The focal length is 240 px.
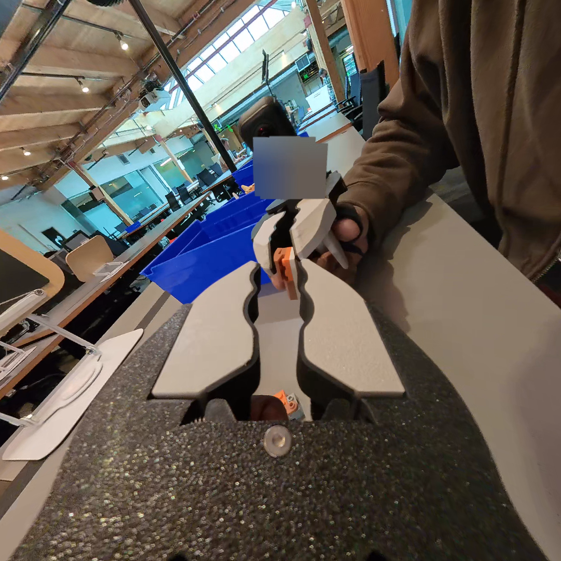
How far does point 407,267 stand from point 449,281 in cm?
4.7

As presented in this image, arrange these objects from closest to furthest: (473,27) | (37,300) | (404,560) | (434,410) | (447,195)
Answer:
(404,560), (434,410), (473,27), (447,195), (37,300)

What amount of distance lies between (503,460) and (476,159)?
0.28 meters

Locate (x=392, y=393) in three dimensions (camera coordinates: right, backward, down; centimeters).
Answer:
(3.0, -6.3, 3.0)

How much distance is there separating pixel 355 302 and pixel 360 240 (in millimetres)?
176

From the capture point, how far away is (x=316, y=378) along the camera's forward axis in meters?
0.07

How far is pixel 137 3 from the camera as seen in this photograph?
3.796 feet

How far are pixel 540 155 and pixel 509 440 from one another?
18.4 centimetres

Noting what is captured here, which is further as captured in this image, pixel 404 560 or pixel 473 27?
pixel 473 27

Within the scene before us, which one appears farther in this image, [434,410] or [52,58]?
[52,58]

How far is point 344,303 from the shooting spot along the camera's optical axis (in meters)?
0.09

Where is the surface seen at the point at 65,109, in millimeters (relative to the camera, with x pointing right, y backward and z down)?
(-4003, -4372, -3183)

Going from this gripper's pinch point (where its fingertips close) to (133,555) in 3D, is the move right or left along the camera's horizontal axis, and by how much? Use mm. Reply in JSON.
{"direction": "left", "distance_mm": 22}

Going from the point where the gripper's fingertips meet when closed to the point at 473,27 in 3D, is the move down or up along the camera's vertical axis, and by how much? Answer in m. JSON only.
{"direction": "up", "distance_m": 0.180}

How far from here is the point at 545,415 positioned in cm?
12.8

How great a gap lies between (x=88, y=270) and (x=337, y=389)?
2.22 metres

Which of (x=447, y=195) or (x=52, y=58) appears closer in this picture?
(x=447, y=195)

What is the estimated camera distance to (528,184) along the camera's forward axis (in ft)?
0.59

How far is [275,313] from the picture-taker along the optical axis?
0.31 m

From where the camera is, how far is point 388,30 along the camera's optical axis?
123.9cm

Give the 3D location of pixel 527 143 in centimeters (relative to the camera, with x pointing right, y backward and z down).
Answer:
(17.7, -16.8, -9.8)

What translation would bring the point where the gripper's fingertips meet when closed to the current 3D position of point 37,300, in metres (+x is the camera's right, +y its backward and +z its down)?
(-0.447, -0.289, 0.046)

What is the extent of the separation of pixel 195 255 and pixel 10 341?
217.3 centimetres

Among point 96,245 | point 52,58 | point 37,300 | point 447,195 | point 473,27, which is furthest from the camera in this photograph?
point 52,58

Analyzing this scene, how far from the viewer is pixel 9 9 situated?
5.178 feet

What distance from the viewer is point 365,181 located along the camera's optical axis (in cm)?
30.6

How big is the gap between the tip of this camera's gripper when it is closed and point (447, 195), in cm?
33.3
